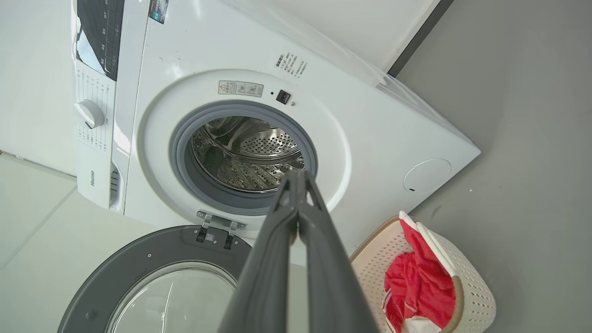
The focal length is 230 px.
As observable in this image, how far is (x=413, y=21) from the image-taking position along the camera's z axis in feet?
2.78

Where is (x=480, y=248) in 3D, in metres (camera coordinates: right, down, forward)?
(0.400, 0.177, 0.472)

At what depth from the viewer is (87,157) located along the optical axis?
1.698ft

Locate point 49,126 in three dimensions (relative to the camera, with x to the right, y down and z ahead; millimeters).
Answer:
(-1147, -180, 1026)

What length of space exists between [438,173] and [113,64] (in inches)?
27.96

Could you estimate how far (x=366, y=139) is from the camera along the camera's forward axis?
1.576 feet

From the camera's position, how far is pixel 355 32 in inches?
34.41

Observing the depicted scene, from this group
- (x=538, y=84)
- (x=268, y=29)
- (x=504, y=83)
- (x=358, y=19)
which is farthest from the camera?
(x=358, y=19)

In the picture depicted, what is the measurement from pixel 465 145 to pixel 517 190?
131 mm

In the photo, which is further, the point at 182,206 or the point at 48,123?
the point at 48,123

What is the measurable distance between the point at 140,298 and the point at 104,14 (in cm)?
54.9

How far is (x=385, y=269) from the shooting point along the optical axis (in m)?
0.61

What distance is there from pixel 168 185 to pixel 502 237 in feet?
2.50

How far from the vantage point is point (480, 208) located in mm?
501

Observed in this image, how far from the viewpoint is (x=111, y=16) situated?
0.34 metres

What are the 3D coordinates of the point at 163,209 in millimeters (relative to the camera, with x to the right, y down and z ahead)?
(-351, 121, 616)

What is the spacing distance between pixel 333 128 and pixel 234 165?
1.836 feet

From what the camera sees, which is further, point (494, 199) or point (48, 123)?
point (48, 123)

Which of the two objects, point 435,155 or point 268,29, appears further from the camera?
point 435,155

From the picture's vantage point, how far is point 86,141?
0.49 m

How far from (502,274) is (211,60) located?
26.23 inches

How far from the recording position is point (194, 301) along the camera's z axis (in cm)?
52.5

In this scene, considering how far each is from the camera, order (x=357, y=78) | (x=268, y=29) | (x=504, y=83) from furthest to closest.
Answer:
1. (x=504, y=83)
2. (x=357, y=78)
3. (x=268, y=29)
